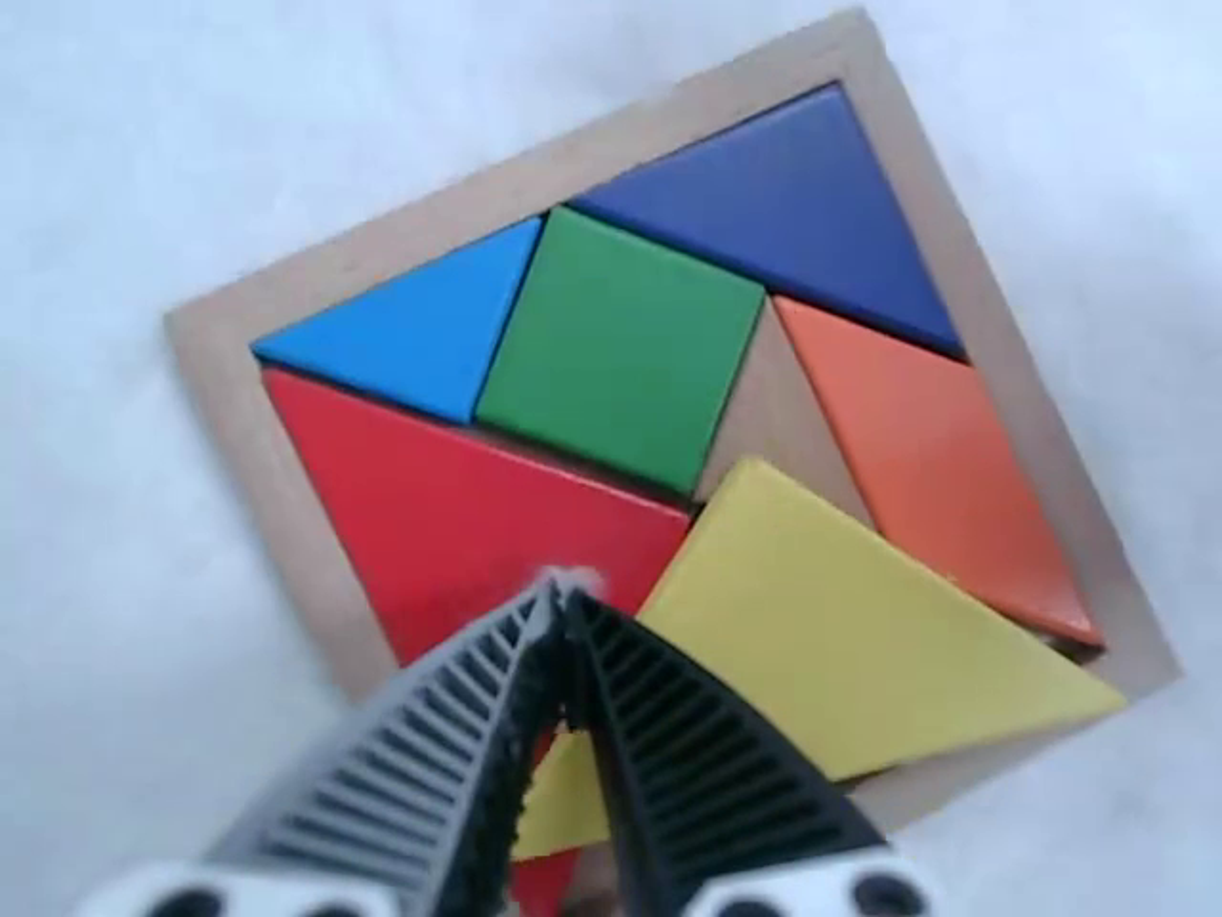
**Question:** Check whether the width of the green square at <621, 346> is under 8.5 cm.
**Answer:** yes

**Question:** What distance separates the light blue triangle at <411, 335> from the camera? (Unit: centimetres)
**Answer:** 12.9 cm

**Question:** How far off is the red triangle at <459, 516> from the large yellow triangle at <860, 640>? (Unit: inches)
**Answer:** 2.4 in

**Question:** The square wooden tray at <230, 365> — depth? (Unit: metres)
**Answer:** 0.130 m

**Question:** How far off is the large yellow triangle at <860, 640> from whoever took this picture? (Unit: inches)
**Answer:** 4.9 in

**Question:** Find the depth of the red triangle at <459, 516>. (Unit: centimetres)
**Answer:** 12.9 cm

